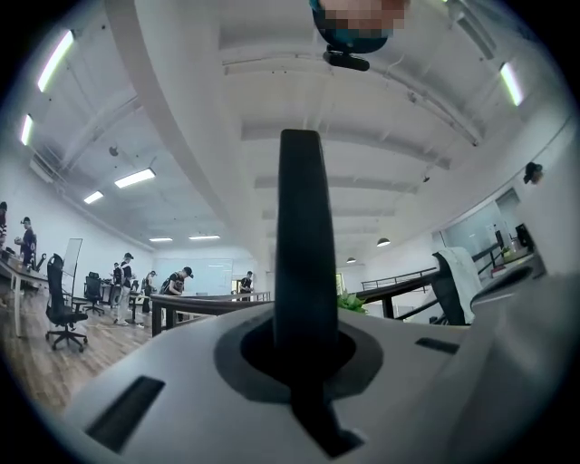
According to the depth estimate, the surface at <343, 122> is 2.06 m from the camera.
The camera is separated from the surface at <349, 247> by 6.76 m.
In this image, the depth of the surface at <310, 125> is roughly 2.16 m.
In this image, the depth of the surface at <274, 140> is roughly 2.35 m.
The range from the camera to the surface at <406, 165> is 2.88 m.
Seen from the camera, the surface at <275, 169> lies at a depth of 3.12 m.
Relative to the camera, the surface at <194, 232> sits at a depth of 4.56 m.
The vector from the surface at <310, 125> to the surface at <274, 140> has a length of 0.74 m.
